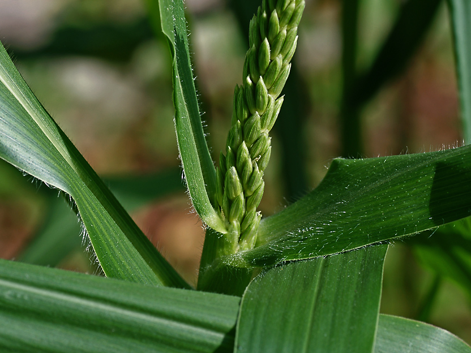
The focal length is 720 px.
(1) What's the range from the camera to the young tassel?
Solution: 20.2 cm
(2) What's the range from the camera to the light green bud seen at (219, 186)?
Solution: 21.7 cm
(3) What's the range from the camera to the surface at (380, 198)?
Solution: 20.0 cm
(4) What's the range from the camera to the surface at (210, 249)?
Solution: 22.0 cm
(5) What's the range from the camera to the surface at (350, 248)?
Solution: 19.9 cm
